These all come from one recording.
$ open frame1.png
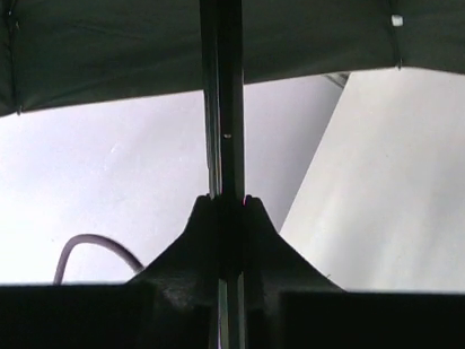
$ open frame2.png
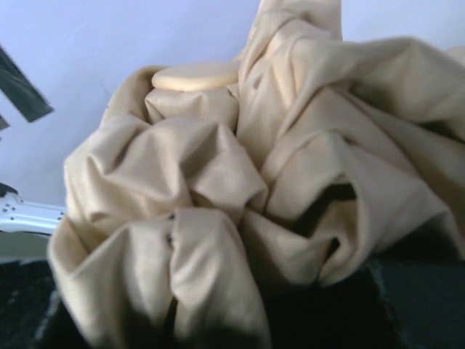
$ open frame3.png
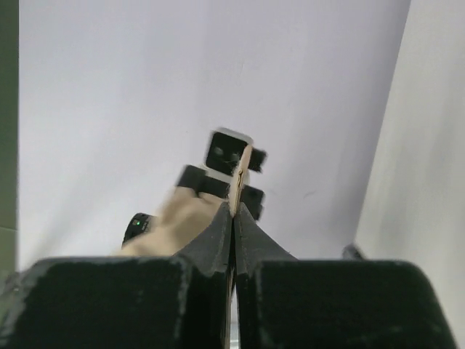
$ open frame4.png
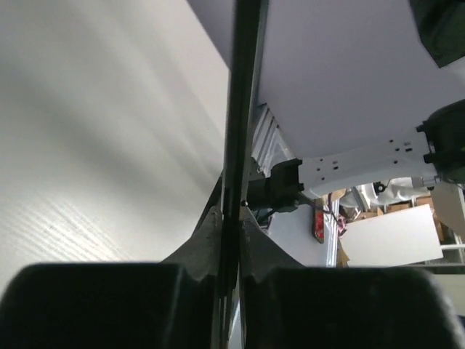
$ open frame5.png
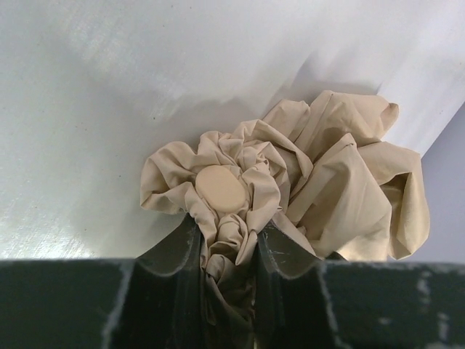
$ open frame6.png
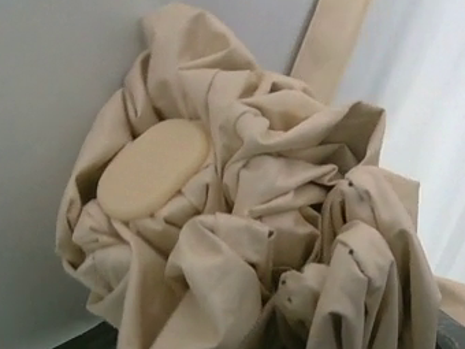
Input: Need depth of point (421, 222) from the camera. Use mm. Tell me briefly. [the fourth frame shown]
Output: Roughly 3406 mm.
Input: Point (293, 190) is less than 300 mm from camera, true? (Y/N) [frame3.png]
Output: N
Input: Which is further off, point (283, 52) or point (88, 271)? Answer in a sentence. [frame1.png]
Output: My answer is point (88, 271).
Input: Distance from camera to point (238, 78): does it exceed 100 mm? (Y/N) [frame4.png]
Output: N
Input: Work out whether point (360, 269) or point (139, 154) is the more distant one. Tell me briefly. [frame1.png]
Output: Point (139, 154), by depth.
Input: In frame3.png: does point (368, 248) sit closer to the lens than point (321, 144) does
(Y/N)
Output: Y
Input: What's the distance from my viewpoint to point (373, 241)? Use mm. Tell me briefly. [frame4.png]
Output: Around 3611 mm.
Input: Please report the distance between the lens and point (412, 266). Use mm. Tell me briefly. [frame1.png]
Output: 545 mm from the camera.
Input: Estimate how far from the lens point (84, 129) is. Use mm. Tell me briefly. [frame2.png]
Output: 721 mm.
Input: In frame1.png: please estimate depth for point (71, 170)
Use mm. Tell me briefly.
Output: 715 mm from the camera.
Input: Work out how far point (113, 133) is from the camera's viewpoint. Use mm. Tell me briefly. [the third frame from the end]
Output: About 380 mm from the camera.
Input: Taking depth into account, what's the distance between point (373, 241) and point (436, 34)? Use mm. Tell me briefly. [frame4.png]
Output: Close to 3913 mm.
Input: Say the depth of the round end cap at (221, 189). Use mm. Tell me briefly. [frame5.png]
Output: Depth: 118 mm.
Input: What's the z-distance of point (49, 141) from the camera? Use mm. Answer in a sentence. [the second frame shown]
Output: It's roughly 695 mm from the lens.
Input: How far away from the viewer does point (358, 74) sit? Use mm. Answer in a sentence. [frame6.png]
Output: It's about 195 mm away.
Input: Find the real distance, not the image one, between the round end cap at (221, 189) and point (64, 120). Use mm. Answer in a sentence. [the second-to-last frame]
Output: They're about 61 mm apart.
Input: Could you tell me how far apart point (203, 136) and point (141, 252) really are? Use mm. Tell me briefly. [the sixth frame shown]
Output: 25 mm or so.
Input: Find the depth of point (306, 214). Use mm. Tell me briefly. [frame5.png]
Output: About 172 mm from the camera.
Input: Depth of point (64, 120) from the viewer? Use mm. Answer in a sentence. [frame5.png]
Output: It's roughly 89 mm from the lens.
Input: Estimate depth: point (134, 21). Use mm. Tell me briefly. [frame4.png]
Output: Roughly 456 mm from the viewpoint.
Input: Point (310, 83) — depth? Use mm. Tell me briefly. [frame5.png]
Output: Close to 174 mm.
